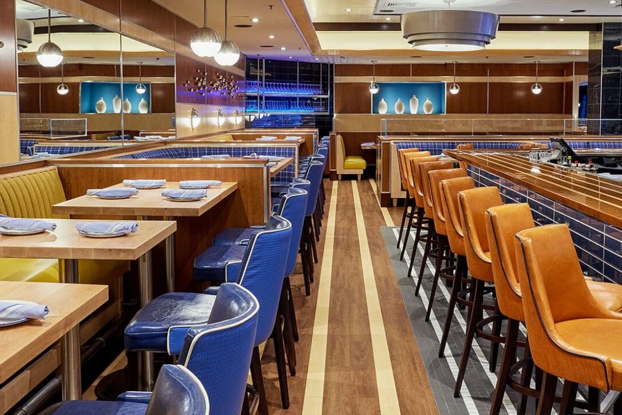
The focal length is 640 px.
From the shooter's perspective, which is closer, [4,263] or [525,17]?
[4,263]

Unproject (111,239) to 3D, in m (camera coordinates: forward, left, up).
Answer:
(2.70, 0.83, -0.13)

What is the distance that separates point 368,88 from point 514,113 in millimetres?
3613

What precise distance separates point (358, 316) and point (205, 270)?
1429 mm

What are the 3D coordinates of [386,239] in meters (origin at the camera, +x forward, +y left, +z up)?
(7.32, -0.87, -0.36)

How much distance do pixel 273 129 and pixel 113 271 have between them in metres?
8.29

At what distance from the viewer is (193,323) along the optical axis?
253cm

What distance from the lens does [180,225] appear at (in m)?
4.85

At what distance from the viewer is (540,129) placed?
14832mm

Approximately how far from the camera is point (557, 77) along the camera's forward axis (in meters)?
15.2

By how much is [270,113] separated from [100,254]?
14105 millimetres

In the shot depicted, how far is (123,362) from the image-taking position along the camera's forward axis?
379cm

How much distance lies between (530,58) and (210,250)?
1205cm

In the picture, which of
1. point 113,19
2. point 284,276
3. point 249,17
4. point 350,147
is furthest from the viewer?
point 350,147

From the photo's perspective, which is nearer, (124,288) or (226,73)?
(124,288)

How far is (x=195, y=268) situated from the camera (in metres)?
3.59

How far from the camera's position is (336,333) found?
420 centimetres

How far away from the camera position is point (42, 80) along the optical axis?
199 inches

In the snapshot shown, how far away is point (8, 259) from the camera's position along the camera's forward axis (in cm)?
386

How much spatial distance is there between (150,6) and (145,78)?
0.93 m

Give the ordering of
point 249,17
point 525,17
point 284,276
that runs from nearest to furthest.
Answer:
point 284,276 < point 249,17 < point 525,17

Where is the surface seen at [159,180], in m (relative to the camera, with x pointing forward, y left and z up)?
(4.36, 1.02, 0.19)
